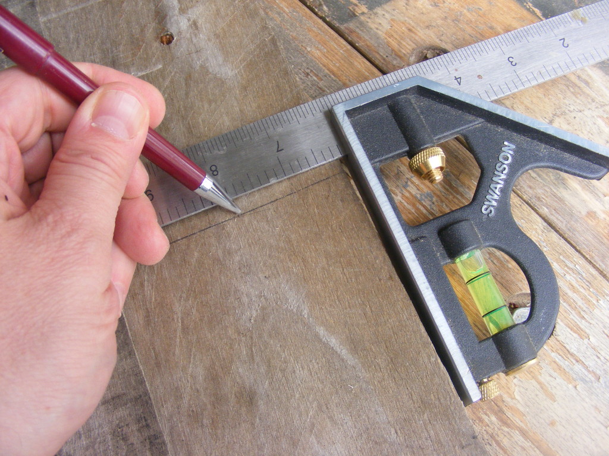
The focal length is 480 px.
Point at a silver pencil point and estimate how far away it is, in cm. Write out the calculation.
Position in the image: (216, 195)
Edge pixels: (201, 183), (240, 212)
Apparent size = sqrt((240 - 201)^2 + (212 - 183)^2) = 49 px
Actual size ≈ 1.8 cm
Depth = focal length * actual size / apparent size = 480 * 1.8 / 49 = 17.6 cm
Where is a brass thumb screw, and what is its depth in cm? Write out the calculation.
Position in the image: (429, 164)
Edge pixels: (410, 170), (446, 159)
Apparent size = sqrt((446 - 410)^2 + (170 - 159)^2) = 38 px
Actual size ≈ 1.4 cm
Depth = focal length * actual size / apparent size = 480 * 1.4 / 38 = 17.7 cm
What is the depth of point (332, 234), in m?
0.179
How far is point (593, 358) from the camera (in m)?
0.177
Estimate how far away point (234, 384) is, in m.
0.165
